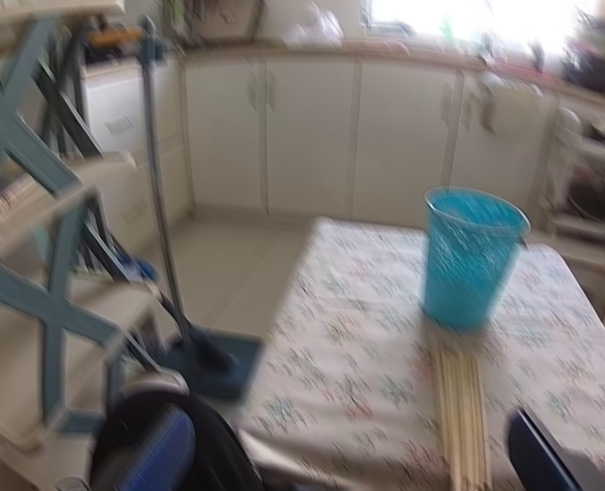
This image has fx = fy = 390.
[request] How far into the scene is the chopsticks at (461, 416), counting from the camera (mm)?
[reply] Roughly 352 mm.
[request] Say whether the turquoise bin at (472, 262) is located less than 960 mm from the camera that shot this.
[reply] Yes
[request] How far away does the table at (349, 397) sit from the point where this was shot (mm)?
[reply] Around 386 mm.
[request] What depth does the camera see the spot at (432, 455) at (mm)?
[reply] It's roughly 314 mm from the lens.
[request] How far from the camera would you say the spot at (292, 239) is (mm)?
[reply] Around 1631 mm.
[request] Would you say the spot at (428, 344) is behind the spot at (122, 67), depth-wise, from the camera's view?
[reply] No
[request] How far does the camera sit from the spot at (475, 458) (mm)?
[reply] The depth is 302 mm.
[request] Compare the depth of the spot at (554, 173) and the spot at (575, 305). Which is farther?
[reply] The spot at (554, 173) lies farther out.
